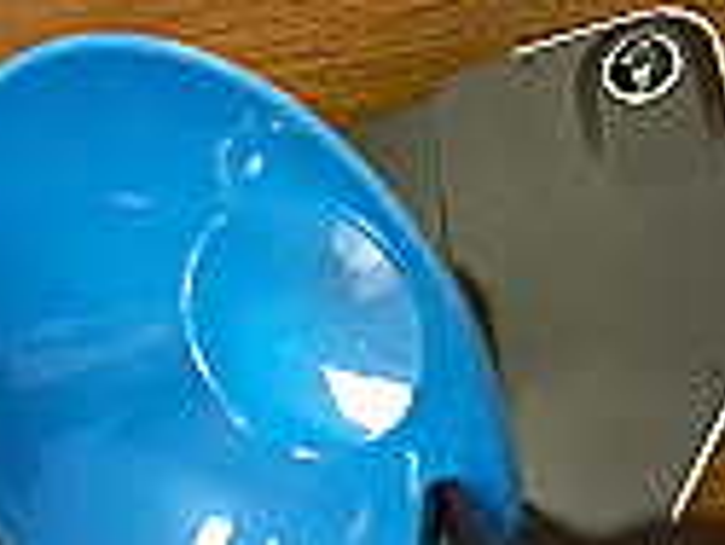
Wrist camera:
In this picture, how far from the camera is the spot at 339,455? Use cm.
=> 17.1 cm
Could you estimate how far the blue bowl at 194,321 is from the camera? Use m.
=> 0.183 m
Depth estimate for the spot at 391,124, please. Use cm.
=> 57.9 cm
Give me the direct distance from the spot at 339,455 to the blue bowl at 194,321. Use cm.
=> 6.7 cm
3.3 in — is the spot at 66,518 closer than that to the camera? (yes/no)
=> no
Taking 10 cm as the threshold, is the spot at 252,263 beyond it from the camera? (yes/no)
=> yes
